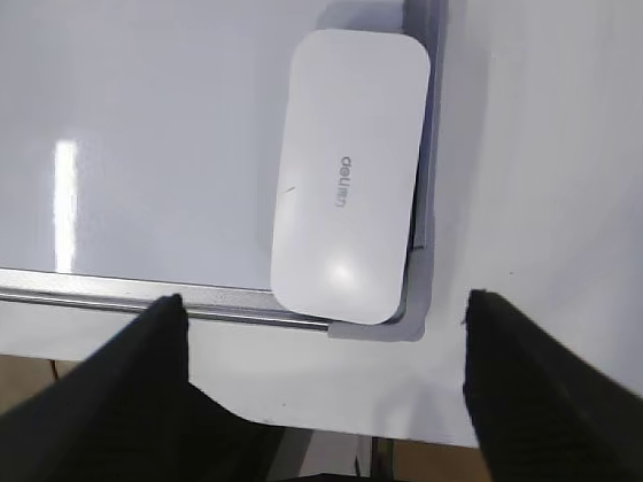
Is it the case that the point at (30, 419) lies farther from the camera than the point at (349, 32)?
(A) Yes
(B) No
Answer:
B
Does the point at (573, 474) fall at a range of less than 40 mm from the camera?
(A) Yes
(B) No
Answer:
B
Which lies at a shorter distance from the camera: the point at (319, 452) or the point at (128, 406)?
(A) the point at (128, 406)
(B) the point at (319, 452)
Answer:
A
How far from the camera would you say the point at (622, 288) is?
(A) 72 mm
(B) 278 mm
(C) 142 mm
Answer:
B
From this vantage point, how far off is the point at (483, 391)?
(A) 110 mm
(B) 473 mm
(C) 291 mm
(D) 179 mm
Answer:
A
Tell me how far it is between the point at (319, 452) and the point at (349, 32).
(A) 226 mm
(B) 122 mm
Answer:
A
